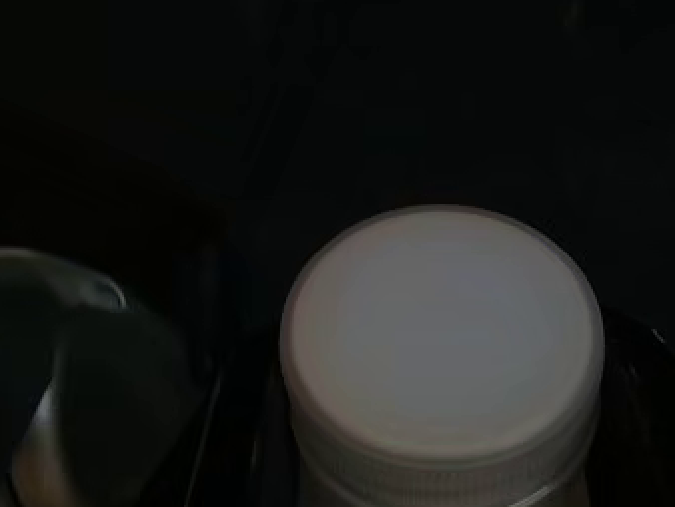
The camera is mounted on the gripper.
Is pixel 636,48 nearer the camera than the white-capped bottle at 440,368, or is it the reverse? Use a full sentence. In the comparison between pixel 636,48 and the white-capped bottle at 440,368, the closer to the camera is the white-capped bottle at 440,368.
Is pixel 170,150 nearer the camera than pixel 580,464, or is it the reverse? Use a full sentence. In the comparison between pixel 170,150 and pixel 580,464, the closer to the camera is pixel 580,464.
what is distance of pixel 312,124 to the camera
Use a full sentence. The distance from the camera to pixel 312,124 is 58.1 centimeters.
